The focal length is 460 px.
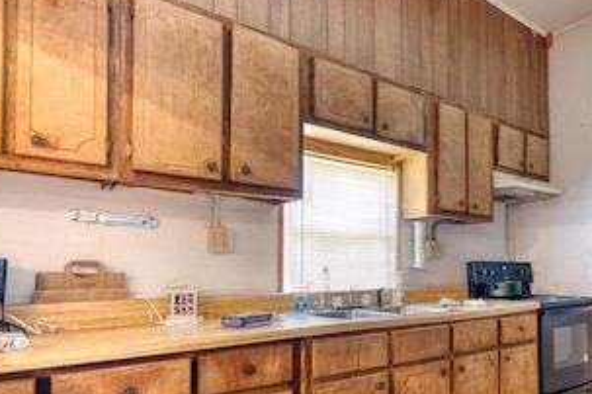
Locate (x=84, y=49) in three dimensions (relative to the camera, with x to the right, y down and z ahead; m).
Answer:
(-0.71, -0.51, 2.02)

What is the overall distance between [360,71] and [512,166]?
147 cm

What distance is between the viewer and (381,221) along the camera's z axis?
3.05 m

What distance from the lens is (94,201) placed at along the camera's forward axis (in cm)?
224

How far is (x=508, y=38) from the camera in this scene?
11.6ft

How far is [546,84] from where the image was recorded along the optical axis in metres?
3.71

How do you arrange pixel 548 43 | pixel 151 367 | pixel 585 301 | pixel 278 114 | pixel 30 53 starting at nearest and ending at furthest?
1. pixel 151 367
2. pixel 30 53
3. pixel 278 114
4. pixel 585 301
5. pixel 548 43

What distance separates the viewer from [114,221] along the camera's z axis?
2253 mm

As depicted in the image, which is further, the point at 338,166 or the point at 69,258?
the point at 338,166

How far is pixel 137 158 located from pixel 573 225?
305 centimetres

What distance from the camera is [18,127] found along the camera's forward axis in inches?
74.2

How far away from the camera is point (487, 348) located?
7.87ft

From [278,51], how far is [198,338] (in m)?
1.40

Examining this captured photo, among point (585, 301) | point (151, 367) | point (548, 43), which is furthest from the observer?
point (548, 43)

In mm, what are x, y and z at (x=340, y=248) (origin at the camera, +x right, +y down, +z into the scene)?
(312, 337, 2865)

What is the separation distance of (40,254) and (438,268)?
230 centimetres

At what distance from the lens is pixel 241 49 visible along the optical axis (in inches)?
91.0

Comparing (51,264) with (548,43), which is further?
(548,43)

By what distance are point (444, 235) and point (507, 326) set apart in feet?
3.05

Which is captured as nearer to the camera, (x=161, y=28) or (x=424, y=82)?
(x=161, y=28)

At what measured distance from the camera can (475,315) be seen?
2.36 m

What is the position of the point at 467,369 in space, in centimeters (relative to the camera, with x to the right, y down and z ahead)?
(96, 96, 230)

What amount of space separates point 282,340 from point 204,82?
1143 mm
